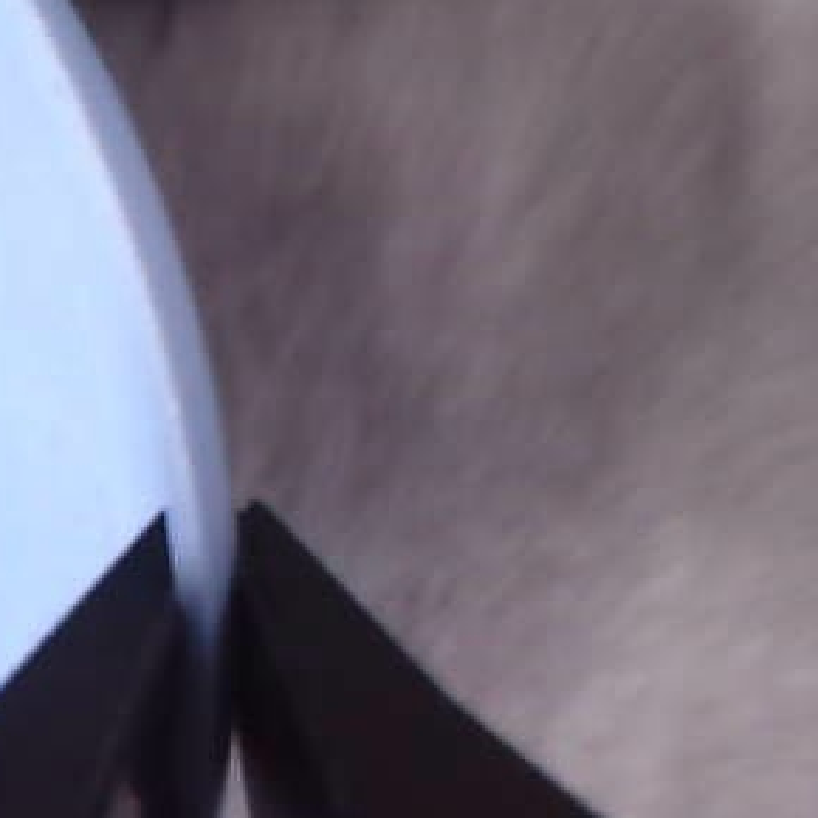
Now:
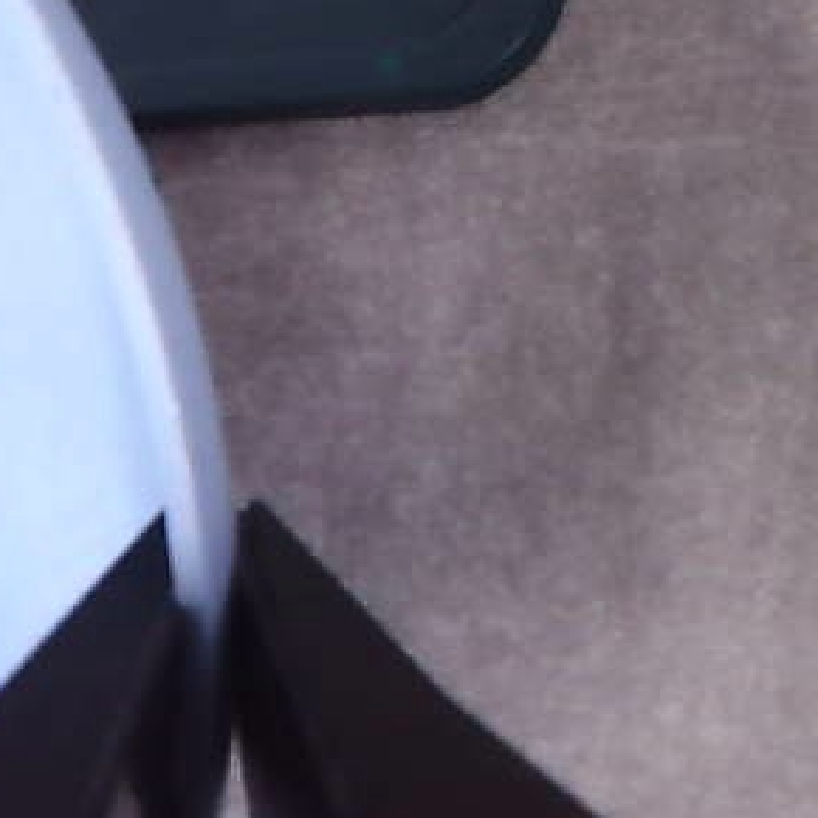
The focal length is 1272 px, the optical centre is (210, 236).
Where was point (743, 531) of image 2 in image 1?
out of view
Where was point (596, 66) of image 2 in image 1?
out of view
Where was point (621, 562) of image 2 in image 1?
[706, 478]
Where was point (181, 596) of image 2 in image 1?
on the gripper
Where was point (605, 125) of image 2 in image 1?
out of view
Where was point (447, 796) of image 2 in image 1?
on the gripper
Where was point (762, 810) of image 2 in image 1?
out of view
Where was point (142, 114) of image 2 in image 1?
out of view
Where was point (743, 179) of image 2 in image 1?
out of view
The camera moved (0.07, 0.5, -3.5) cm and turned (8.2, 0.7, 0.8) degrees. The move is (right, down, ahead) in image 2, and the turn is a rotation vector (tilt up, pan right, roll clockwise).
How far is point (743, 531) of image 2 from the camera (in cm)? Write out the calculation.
Match in image 1: out of view, so can't triangulate
Depth ≈ 20.0 cm
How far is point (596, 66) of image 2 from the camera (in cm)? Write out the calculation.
Match in image 1: out of view, so can't triangulate
Depth ≈ 22.9 cm
